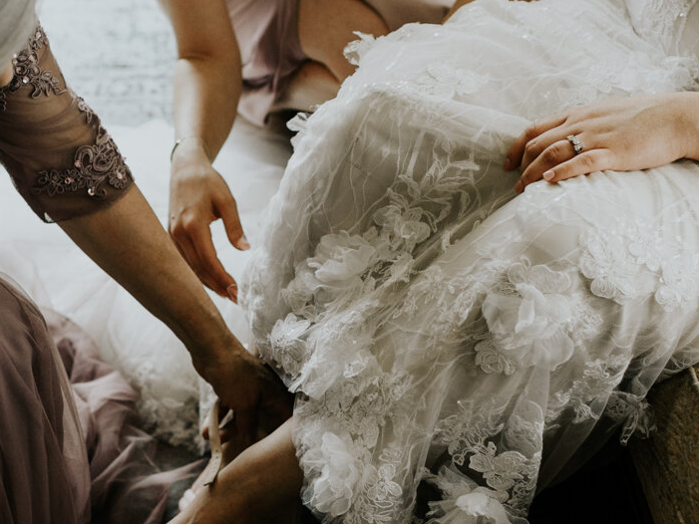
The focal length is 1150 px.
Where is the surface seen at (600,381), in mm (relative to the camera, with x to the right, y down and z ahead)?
(245, 117, 1169)

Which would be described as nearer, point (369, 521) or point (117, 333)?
point (369, 521)

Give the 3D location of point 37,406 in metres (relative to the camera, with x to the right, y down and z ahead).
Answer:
(-0.36, 0.17, 1.30)

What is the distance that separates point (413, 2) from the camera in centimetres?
190

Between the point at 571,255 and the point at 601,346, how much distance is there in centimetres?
10

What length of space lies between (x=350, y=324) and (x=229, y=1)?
95 cm

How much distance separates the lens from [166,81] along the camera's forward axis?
2.40 m

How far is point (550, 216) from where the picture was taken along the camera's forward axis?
1.15 metres

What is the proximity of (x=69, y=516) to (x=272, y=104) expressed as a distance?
0.87m

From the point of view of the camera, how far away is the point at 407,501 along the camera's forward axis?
4.01 ft

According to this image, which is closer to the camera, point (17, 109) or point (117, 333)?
point (17, 109)

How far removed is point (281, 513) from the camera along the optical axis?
1.42 meters

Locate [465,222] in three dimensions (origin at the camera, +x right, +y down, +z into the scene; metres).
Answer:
(0.12, -0.04, 1.26)

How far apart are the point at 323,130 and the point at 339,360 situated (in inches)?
10.5

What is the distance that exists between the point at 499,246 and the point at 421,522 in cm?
32

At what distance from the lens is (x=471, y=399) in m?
1.18

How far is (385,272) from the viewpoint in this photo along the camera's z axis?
128 cm

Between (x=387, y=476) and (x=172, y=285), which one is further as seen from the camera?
(x=172, y=285)

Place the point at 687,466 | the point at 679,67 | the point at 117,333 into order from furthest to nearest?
the point at 117,333
the point at 679,67
the point at 687,466

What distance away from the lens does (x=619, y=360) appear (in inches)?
46.0

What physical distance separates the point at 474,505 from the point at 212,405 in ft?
1.59

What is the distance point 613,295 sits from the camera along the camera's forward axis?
1130mm

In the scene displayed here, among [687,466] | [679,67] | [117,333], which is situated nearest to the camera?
[687,466]
